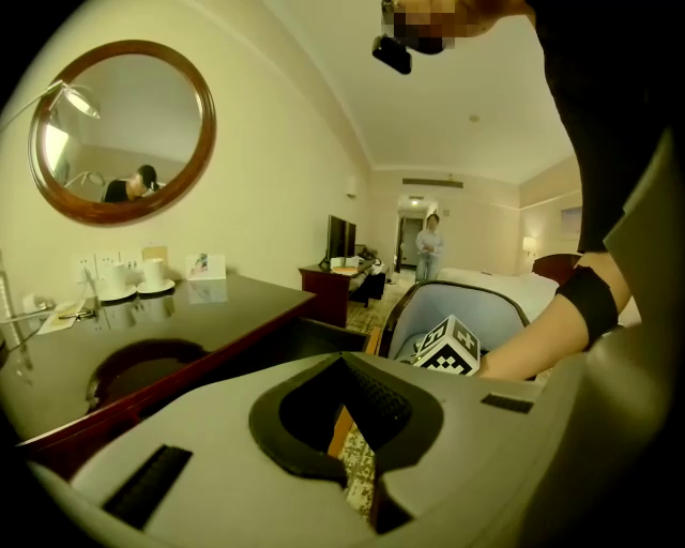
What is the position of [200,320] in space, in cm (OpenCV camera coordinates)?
(-32.0, 11.5, 30.7)

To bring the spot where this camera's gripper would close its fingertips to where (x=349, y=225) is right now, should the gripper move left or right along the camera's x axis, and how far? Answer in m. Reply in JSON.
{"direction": "right", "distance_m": 0.133}

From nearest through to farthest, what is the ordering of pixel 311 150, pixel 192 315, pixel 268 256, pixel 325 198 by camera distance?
1. pixel 192 315
2. pixel 268 256
3. pixel 311 150
4. pixel 325 198

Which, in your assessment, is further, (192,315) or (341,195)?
(341,195)

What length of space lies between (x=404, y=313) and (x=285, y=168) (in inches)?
47.71

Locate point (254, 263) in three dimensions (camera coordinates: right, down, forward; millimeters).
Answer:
(-503, -47, 923)

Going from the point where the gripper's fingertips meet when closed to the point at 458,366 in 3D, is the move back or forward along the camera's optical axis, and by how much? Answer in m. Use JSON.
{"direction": "forward", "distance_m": 0.051}

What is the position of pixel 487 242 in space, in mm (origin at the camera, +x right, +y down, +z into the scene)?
(3475, -676, 2938)

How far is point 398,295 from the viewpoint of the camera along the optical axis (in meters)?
3.032

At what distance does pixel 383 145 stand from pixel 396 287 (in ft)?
9.831

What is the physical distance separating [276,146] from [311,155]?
18.29 inches

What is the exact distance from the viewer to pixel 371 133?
2270 mm

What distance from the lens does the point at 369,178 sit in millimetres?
3213

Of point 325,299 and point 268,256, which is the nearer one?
point 268,256

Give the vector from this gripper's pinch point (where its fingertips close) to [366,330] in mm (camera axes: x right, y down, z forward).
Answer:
(325, 612, 1651)

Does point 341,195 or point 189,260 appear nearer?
point 189,260

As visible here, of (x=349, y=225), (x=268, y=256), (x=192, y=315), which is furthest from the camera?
(x=349, y=225)

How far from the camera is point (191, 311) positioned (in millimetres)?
330

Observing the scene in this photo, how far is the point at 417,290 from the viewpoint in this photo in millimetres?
947

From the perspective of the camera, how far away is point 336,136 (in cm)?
162.5

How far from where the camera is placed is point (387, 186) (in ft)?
11.266

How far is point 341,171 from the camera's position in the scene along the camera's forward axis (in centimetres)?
190.3

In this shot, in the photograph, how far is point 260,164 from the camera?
0.831m

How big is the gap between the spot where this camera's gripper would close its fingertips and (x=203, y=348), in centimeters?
28.7

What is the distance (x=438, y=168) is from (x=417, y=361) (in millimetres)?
4401

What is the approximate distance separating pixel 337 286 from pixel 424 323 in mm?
683

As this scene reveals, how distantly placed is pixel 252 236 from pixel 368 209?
9.930 ft
